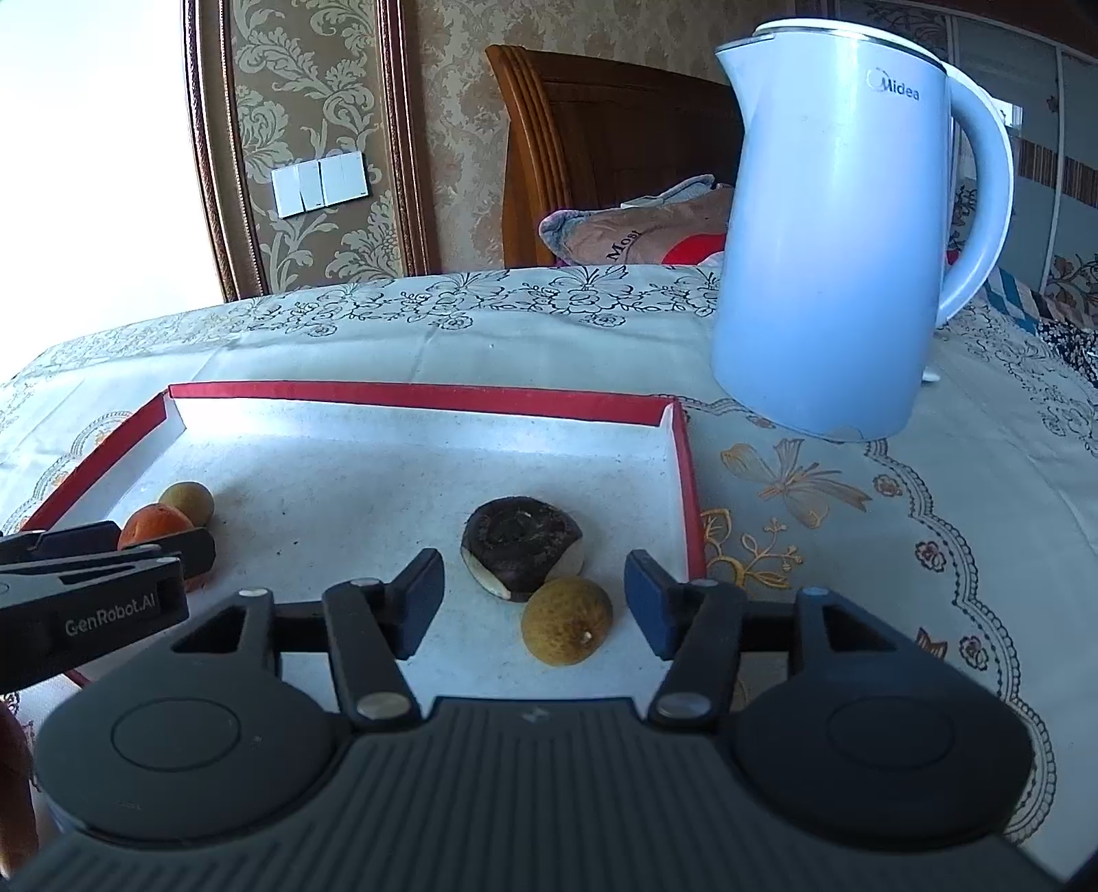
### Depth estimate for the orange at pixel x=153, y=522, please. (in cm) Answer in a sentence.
In camera coordinates, the orange at pixel x=153, y=522 has a depth of 17.2 centimeters.

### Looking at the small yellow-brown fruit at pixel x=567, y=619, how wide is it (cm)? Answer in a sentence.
The estimated width of the small yellow-brown fruit at pixel x=567, y=619 is 3.1 centimeters.

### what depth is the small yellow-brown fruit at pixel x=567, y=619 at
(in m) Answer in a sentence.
The small yellow-brown fruit at pixel x=567, y=619 appears at a camera distance of 0.148 meters.

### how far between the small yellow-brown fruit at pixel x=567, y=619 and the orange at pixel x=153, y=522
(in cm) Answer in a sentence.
Going straight from the small yellow-brown fruit at pixel x=567, y=619 to the orange at pixel x=153, y=522 covers 17.5 centimeters.

